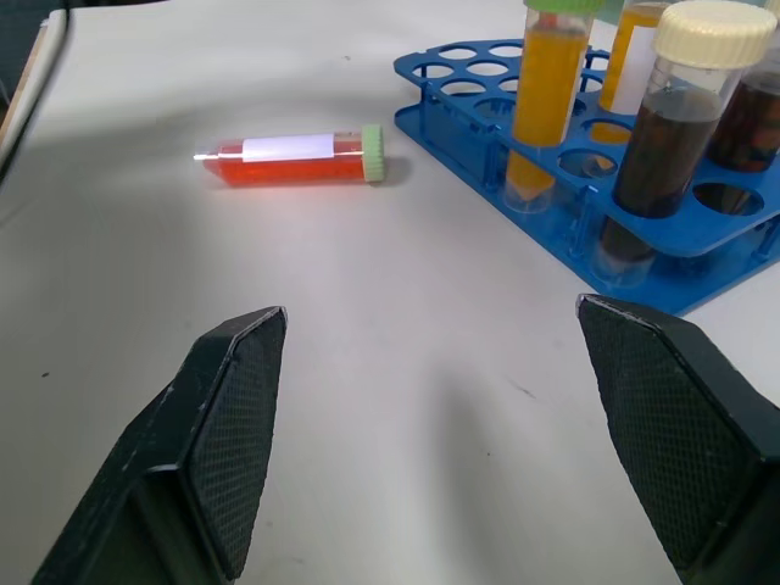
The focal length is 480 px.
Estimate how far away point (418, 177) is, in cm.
30.4
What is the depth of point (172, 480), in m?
0.057
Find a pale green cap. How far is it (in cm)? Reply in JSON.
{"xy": [372, 131], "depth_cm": 29.5}
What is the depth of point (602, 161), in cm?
24.9
